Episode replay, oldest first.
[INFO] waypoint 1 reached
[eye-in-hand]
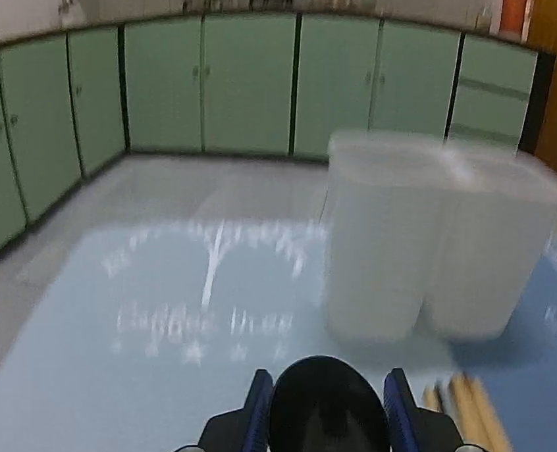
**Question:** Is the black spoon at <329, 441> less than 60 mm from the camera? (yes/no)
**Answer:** No

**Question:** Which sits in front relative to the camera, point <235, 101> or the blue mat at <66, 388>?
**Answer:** Comparing how far point <235, 101> and the blue mat at <66, 388> are from the camera, the nearer is the blue mat at <66, 388>.

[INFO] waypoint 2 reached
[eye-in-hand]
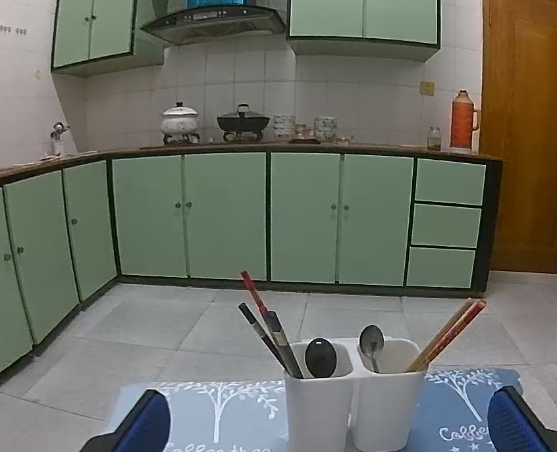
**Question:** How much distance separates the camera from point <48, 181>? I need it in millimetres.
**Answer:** From the lens, point <48, 181> is about 1633 mm away.

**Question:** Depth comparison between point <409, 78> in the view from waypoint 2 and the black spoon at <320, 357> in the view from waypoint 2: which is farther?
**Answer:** As for point <409, 78> in the view from waypoint 2 and the black spoon at <320, 357> in the view from waypoint 2, the farther away is point <409, 78> in the view from waypoint 2.

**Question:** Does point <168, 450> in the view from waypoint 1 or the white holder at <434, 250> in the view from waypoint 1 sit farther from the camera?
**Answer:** Ranking point <168, 450> in the view from waypoint 1 and the white holder at <434, 250> in the view from waypoint 1 by depth, the farther comes out as the white holder at <434, 250> in the view from waypoint 1.

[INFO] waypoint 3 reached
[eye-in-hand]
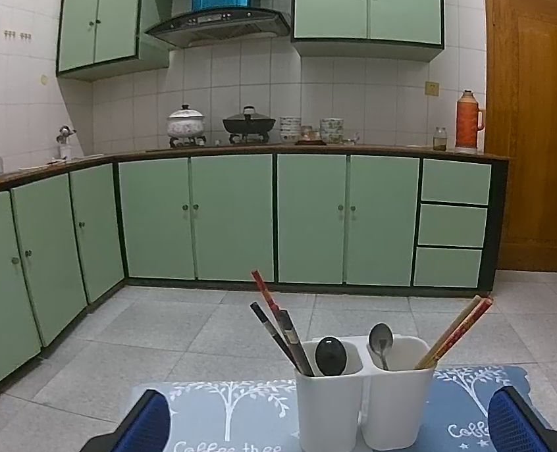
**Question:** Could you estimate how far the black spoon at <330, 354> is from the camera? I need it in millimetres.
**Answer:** Relative to the camera, the black spoon at <330, 354> sits at a depth of 432 mm.

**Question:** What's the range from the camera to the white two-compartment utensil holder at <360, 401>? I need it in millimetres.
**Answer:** The distance between the lens and the white two-compartment utensil holder at <360, 401> is 396 mm.

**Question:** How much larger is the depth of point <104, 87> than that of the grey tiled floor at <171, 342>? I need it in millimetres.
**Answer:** Compared with the grey tiled floor at <171, 342>, point <104, 87> is farther from the lens by 977 mm.

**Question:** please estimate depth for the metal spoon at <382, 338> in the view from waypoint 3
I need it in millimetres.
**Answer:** The depth of the metal spoon at <382, 338> in the view from waypoint 3 is 430 mm.

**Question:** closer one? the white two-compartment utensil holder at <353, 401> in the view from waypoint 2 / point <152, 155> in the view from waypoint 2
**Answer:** For the white two-compartment utensil holder at <353, 401> in the view from waypoint 2 versus point <152, 155> in the view from waypoint 2, closer to the camera is the white two-compartment utensil holder at <353, 401> in the view from waypoint 2.

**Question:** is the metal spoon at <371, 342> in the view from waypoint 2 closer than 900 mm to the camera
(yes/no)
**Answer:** Yes

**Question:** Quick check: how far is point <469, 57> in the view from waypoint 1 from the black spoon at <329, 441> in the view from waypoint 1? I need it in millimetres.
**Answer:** Point <469, 57> in the view from waypoint 1 and the black spoon at <329, 441> in the view from waypoint 1 are 1872 mm apart.

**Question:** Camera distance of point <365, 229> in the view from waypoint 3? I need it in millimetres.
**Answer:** Relative to the camera, point <365, 229> in the view from waypoint 3 sits at a depth of 2029 mm.

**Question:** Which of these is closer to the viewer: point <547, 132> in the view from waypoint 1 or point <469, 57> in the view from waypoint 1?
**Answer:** Comparing how far point <547, 132> in the view from waypoint 1 and point <469, 57> in the view from waypoint 1 are from the camera, the nearer is point <469, 57> in the view from waypoint 1.

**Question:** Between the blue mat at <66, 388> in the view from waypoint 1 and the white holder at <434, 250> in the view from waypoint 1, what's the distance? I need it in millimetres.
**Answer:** The actual distance between the blue mat at <66, 388> in the view from waypoint 1 and the white holder at <434, 250> in the view from waypoint 1 is close to 249 mm.

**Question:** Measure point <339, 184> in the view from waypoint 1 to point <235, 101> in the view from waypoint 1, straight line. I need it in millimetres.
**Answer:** The direct distance between point <339, 184> in the view from waypoint 1 and point <235, 101> in the view from waypoint 1 works out to 1816 mm.

